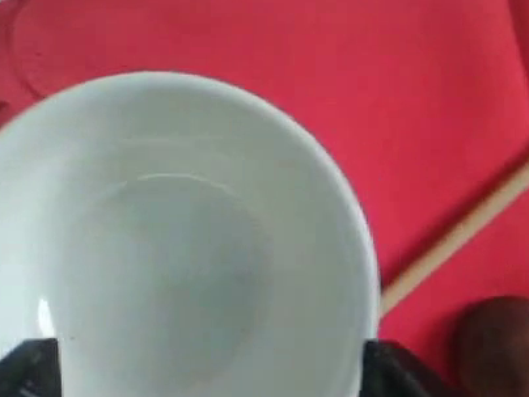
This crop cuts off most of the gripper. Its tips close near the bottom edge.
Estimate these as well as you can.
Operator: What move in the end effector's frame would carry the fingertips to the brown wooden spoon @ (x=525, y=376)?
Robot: Go 99 mm to the right, 49 mm down and 76 mm forward.
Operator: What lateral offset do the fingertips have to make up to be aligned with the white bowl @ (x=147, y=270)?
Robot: Something like 24 mm to the left.
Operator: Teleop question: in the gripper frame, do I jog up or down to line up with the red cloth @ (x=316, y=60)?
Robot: To aim directly at the red cloth @ (x=316, y=60), the end effector must shift, in its own frame, up.
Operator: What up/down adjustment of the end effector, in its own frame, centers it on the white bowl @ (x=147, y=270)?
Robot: The gripper's vertical error to the white bowl @ (x=147, y=270), expressed in its own frame, is 27 mm down.
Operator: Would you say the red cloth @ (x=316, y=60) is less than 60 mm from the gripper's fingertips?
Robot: nope
